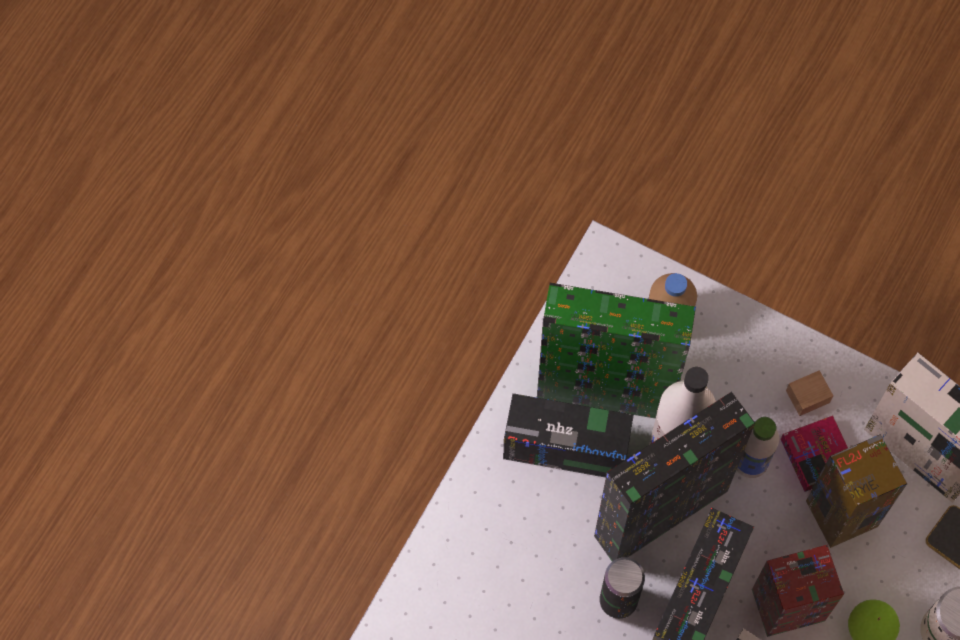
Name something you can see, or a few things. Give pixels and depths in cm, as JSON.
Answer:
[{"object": "bottle", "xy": [759, 448], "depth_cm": 268.4}, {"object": "box", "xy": [566, 435], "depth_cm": 271.4}]

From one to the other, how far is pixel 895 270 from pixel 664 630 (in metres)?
1.608

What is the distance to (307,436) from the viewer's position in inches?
146.40

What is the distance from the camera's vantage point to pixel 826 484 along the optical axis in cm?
265.0

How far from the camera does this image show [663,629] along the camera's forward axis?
2.422 metres

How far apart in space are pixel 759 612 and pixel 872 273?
1.285 m

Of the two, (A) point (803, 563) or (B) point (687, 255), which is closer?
(A) point (803, 563)

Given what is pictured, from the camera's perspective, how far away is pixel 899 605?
272.3 cm

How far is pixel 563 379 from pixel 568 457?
108 millimetres

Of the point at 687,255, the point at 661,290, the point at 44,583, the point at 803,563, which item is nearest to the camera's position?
the point at 803,563

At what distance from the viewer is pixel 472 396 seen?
3.748 m

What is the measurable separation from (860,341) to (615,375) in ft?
4.023

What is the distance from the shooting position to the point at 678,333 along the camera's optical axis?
2549mm

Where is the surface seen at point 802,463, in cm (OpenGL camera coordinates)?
(45.1, -20.1, -277.1)

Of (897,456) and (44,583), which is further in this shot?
(44,583)

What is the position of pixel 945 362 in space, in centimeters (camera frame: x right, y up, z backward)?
(88.7, -8.1, -377.3)

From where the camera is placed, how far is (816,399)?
9.189 ft

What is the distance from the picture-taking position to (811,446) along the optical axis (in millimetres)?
2780
